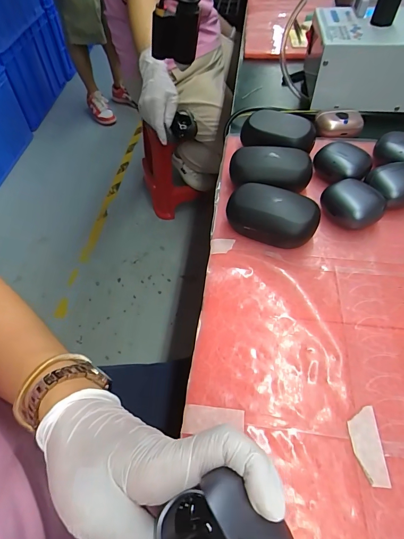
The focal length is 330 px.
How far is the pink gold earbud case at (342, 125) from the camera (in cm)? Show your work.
Opposite edges: (314, 123), (364, 123)
Actual size ≈ 6.5 cm
Apparent size = 364 − 314 = 50 px
Distance from the camera = focal length × actual size / apparent size = 330 × 6.5 / 50 = 42.9 cm
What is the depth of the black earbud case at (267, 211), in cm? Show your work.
Opposite edges: (227, 201), (316, 229)
Actual size ≈ 9.0 cm
Apparent size = √((316 − 227)² + (229 − 201)²) = 93 px
Distance from the camera = focal length × actual size / apparent size = 330 × 9.0 / 93 = 31.9 cm
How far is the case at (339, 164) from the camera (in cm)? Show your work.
Opposite edges: (313, 162), (372, 162)
Actual size ≈ 6.6 cm
Apparent size = 372 − 313 = 59 px
Distance from the camera = focal length × actual size / apparent size = 330 × 6.6 / 59 = 36.9 cm
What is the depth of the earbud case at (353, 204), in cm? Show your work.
Opposite edges: (320, 204), (386, 204)
Actual size ≈ 6.6 cm
Apparent size = 386 − 320 = 66 px
Distance from the camera = focal length × actual size / apparent size = 330 × 6.6 / 66 = 33.0 cm
